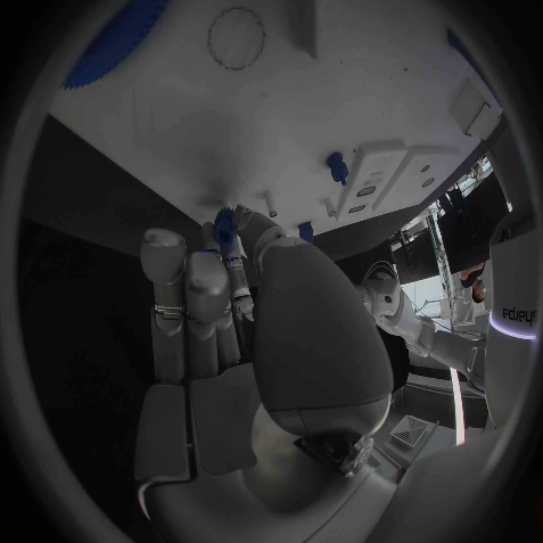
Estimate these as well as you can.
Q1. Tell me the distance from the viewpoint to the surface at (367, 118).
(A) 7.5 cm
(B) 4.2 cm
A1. (A) 7.5 cm

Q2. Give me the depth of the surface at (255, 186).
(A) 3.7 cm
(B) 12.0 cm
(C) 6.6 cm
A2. (B) 12.0 cm

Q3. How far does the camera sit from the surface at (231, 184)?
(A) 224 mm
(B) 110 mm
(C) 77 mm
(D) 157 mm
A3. (B) 110 mm

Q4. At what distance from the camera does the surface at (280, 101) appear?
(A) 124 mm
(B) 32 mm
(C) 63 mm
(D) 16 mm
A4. (C) 63 mm

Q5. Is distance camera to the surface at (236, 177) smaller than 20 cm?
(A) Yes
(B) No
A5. (A) Yes

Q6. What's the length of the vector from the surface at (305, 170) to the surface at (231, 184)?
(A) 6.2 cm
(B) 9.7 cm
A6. (A) 6.2 cm

